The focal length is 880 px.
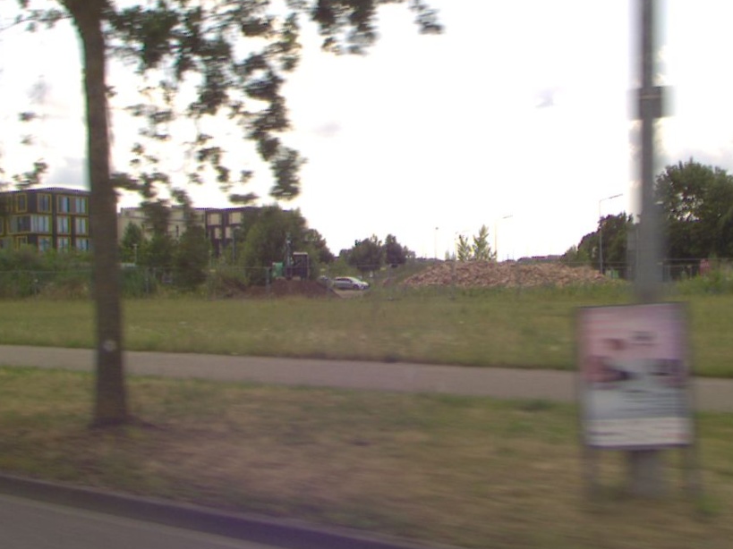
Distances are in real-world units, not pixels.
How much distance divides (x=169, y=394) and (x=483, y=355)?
5.03 metres

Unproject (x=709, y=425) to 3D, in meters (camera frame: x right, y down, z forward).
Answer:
(3.21, 1.36, 8.17)

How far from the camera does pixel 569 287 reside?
50335mm

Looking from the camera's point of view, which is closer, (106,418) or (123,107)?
(106,418)

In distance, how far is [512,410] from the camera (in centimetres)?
913

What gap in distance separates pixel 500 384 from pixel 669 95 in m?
6.26

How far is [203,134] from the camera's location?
1096cm

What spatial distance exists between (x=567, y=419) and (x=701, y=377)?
12.6ft

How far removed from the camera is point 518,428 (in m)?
8.20

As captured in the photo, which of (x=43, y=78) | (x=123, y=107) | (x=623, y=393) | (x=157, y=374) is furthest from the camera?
(x=157, y=374)

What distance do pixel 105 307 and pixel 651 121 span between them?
518cm

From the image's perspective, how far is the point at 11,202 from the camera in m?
10.5

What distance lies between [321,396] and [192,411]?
5.22 feet

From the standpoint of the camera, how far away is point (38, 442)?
306 inches

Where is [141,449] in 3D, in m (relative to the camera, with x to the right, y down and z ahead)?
(-1.87, 1.41, 7.35)

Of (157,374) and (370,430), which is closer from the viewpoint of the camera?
(370,430)

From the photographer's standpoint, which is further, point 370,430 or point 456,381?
point 456,381

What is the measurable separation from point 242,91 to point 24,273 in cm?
5201

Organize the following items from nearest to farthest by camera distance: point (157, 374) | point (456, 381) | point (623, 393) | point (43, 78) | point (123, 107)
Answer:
1. point (623, 393)
2. point (123, 107)
3. point (43, 78)
4. point (456, 381)
5. point (157, 374)

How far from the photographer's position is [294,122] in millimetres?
10675

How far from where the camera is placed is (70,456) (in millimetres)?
7175

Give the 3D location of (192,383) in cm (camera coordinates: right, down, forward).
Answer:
(-230, 139, 1168)

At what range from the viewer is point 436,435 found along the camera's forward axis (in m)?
8.06
